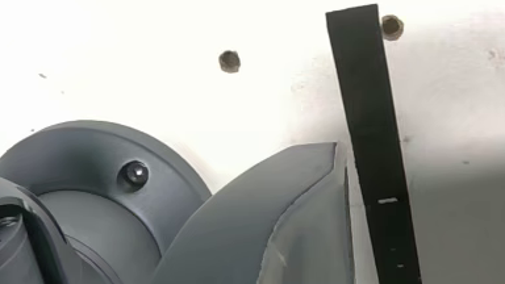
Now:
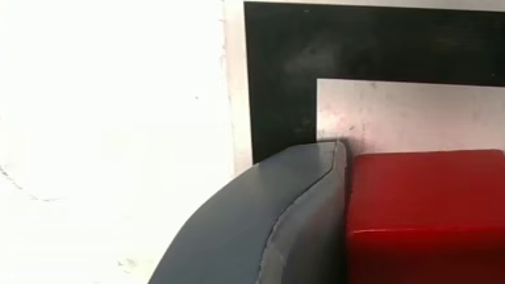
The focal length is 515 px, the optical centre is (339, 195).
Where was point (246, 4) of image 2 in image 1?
out of view
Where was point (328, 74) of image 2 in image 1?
out of view
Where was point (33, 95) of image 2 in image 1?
out of view
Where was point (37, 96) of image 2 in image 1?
out of view
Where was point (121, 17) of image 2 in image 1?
out of view
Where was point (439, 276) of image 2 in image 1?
out of view
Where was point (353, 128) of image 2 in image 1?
out of view
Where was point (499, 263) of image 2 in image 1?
out of view
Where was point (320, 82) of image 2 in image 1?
out of view
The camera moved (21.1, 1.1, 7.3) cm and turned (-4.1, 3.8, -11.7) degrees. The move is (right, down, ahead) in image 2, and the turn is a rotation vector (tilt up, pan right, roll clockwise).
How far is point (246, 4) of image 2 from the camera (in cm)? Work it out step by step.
Match in image 1: out of view, so can't triangulate
Depth by eye ~ 12.5 cm
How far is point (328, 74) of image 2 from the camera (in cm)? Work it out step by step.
Match in image 1: out of view, so can't triangulate
Depth by eye ~ 13.2 cm
